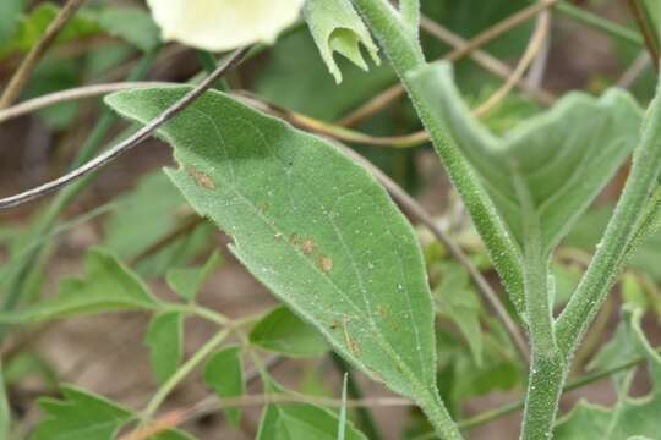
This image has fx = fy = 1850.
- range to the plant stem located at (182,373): 338 millimeters
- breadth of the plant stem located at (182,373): 2 millimeters
